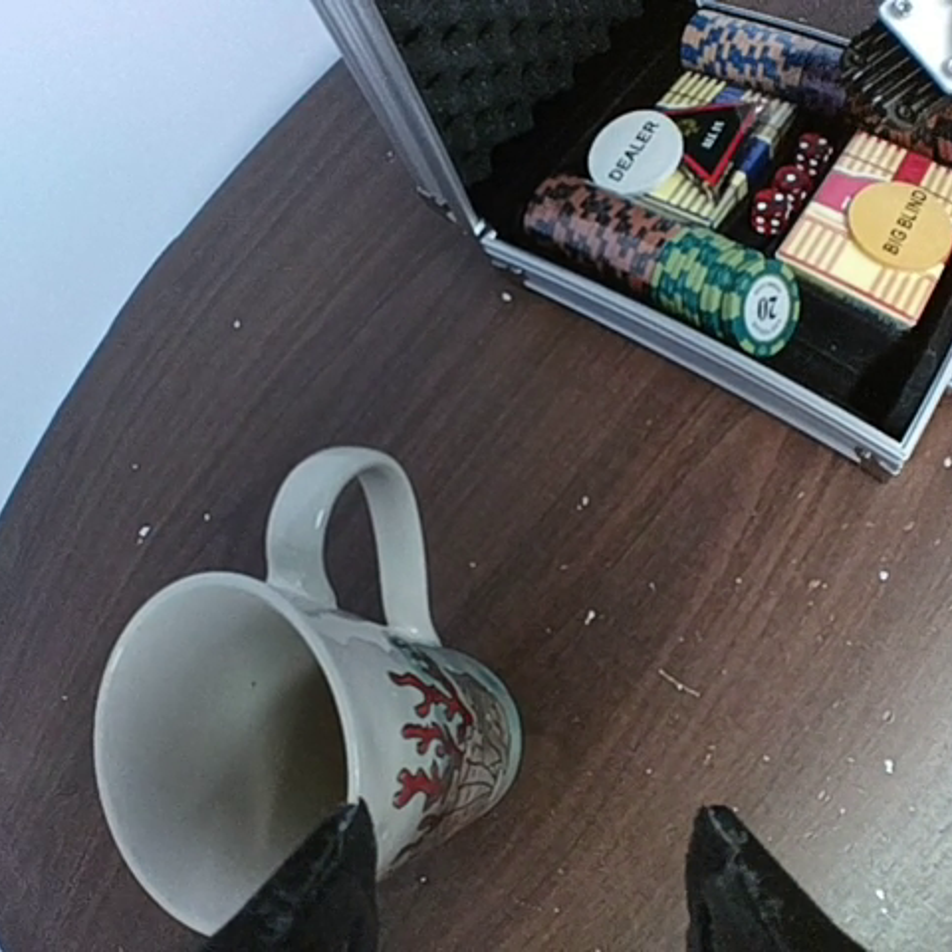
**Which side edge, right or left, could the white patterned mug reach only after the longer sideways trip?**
right

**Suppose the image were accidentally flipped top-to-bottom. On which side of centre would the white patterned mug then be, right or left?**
left

